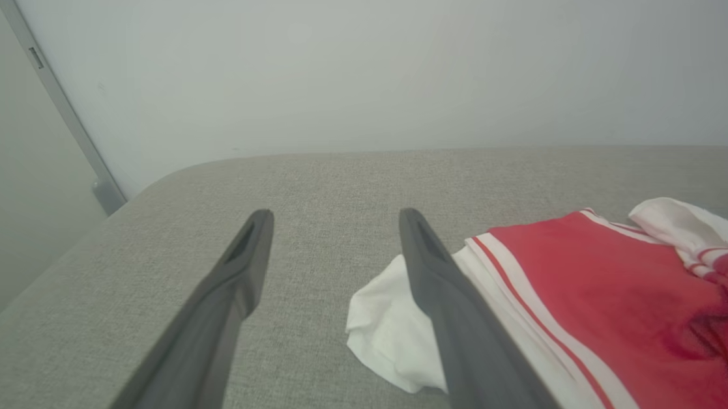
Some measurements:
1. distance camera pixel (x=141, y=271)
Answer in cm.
It's roughly 24.7 centimeters from the lens.
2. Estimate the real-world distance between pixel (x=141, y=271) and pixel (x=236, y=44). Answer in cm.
Looks like 39.4 centimeters.
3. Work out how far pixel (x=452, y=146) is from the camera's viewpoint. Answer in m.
Looks like 0.539 meters.
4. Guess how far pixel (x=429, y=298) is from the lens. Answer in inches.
Somewhere near 3.1 inches.
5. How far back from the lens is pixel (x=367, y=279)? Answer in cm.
Pixel (x=367, y=279) sits about 21.5 centimeters away.
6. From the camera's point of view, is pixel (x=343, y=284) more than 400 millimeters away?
Nope
